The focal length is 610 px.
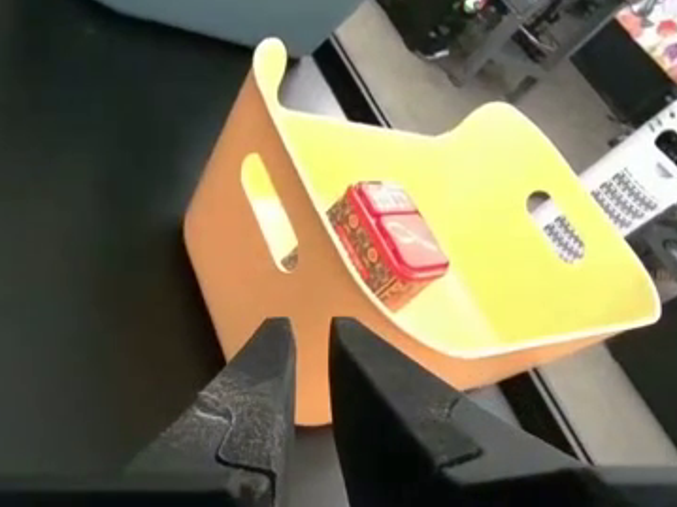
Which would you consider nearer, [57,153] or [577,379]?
[57,153]

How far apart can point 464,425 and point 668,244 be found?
2.894 meters

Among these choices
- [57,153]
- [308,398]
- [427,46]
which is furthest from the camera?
[427,46]

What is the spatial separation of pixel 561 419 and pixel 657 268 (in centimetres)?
249.2

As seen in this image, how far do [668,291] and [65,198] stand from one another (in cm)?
267.6

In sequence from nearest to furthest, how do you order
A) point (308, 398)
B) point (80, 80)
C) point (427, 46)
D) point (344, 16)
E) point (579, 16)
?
point (308, 398) < point (80, 80) < point (344, 16) < point (427, 46) < point (579, 16)

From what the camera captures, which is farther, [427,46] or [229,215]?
[427,46]

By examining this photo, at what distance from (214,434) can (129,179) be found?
1.032 ft

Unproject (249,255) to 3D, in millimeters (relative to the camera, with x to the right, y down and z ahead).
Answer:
(-42, 1, 285)

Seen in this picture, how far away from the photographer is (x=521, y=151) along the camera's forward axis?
0.471 m

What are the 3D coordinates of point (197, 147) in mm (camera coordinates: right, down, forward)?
(-97, -72, 408)

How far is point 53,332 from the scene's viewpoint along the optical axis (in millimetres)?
267

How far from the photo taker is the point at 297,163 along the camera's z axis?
252 mm

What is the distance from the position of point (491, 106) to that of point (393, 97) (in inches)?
86.99

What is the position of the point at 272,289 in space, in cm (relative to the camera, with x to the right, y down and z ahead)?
(-3.0, 1.6, 27.1)

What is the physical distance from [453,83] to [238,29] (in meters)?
2.712

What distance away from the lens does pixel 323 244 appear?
0.790ft

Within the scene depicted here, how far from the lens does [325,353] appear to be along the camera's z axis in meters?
0.260

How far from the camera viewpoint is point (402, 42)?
300.1 centimetres

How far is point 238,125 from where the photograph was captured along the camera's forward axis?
29.0 cm

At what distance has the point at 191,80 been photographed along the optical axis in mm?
452

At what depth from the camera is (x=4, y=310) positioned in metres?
0.258

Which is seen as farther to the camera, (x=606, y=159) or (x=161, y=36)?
(x=606, y=159)
